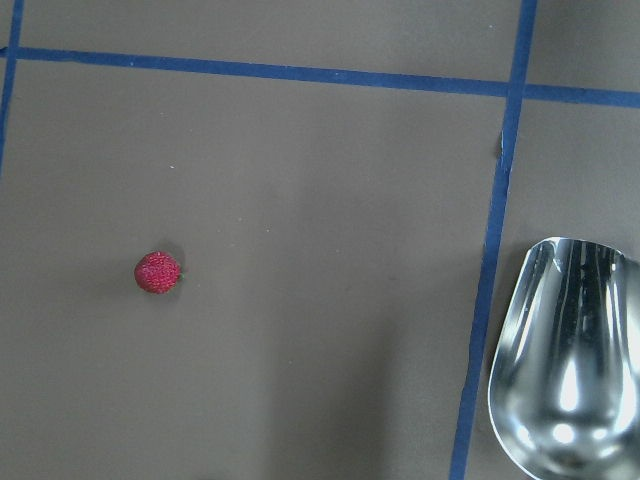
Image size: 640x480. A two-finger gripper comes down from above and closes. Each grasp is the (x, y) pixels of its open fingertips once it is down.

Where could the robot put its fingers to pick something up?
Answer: [[160, 237], [169, 306]]

